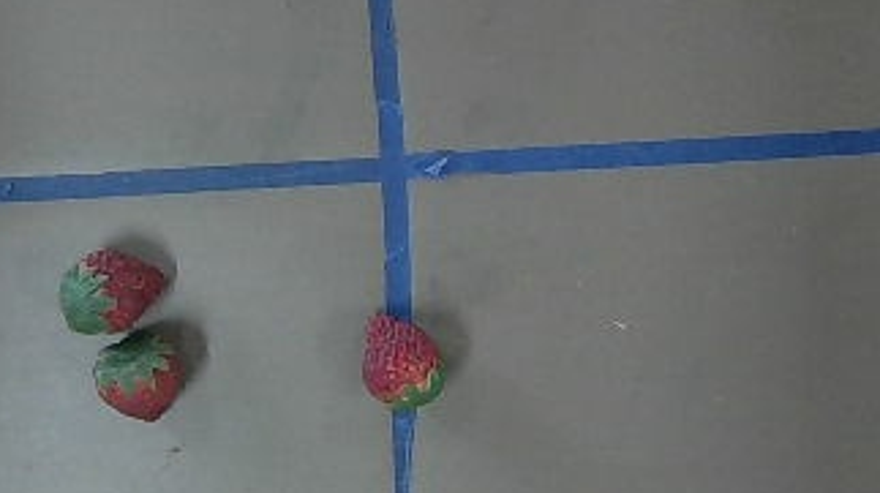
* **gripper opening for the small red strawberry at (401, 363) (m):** 0.03
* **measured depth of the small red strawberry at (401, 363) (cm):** 48
